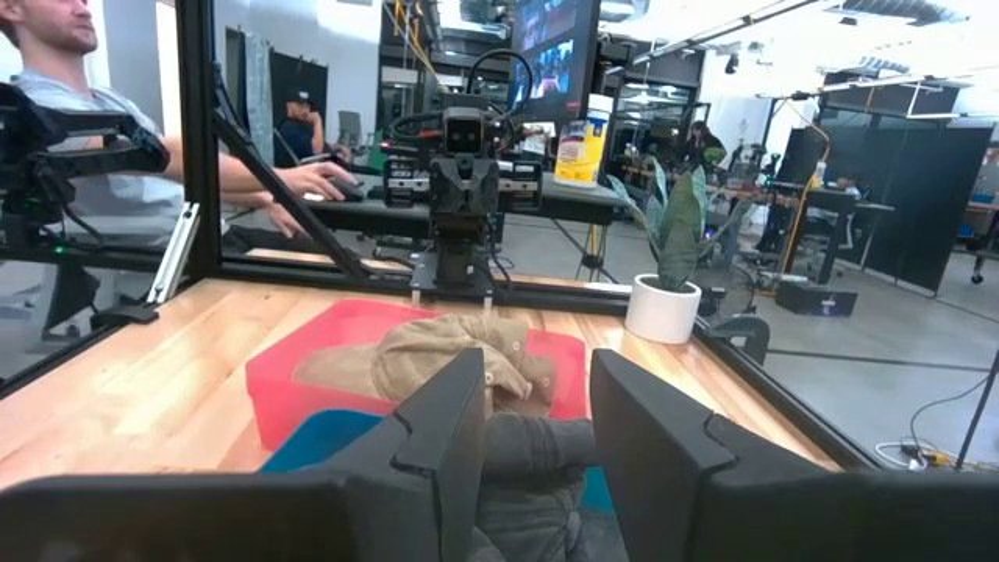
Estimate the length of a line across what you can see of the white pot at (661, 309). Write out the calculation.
True size ≈ 9.1 cm
Edge pixels: (629, 302), (694, 317)
Size in the image = √((694 - 629)² + (317 - 302)²) = 67 px
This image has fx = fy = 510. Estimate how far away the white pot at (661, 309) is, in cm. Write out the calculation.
Depth = focal length × true size / size in the image = 510 × 9.1 / 67 = 69.3 cm
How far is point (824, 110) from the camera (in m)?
4.60
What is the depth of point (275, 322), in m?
0.62
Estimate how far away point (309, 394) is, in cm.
36.4
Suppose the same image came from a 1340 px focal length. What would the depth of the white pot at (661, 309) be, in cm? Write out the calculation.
Depth = focal length × true size / size in the image = 1340 × 9.1 / 67 = 182.0 cm
